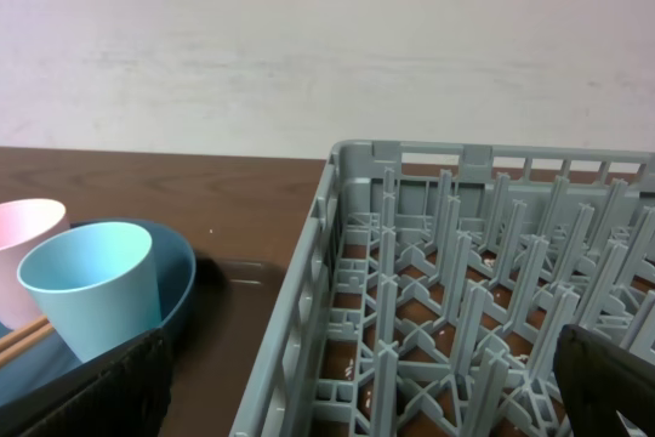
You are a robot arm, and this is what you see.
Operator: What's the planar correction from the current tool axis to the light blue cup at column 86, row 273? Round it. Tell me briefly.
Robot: You'd move 20 centimeters left and 8 centimeters down.
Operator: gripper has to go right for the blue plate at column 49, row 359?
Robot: nope
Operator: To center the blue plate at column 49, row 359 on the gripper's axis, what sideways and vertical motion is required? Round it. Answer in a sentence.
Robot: It's 22 centimeters left and 14 centimeters down in the gripper's frame.
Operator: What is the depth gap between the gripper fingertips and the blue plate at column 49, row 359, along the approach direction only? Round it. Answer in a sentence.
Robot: Projected onto the approach axis, the distance from the fingertips to the blue plate at column 49, row 359 comes to 14 centimeters.
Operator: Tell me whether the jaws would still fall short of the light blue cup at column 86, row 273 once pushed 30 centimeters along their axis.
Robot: nope
